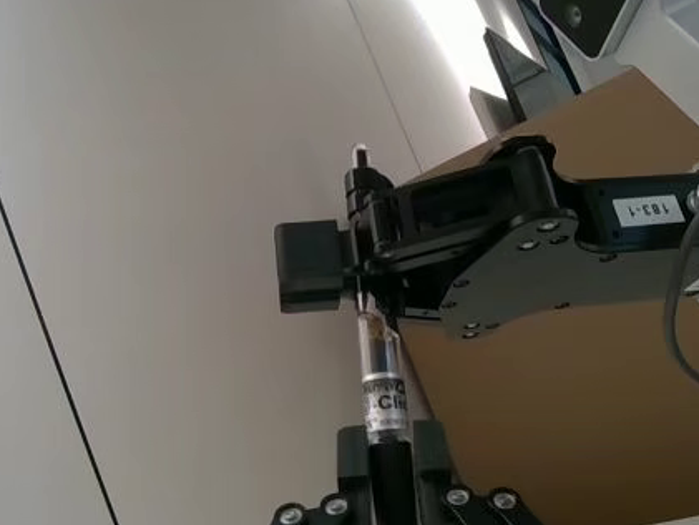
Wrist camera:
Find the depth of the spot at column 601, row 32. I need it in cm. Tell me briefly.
It's about 26.7 cm away.
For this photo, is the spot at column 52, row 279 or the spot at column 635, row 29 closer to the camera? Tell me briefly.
Pretty sure it's the spot at column 635, row 29.
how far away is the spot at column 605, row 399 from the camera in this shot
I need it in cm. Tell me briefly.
Roughly 90.0 cm.
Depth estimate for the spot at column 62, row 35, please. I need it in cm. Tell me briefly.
About 67.8 cm from the camera.
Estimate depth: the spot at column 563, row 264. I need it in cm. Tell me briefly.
19.0 cm from the camera.
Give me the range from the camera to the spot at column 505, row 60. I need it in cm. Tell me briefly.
Looks like 221.4 cm.
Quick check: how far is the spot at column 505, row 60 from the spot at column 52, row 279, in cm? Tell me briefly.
Approximately 195.6 cm.
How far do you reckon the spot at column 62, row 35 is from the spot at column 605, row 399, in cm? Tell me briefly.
About 81.1 cm.
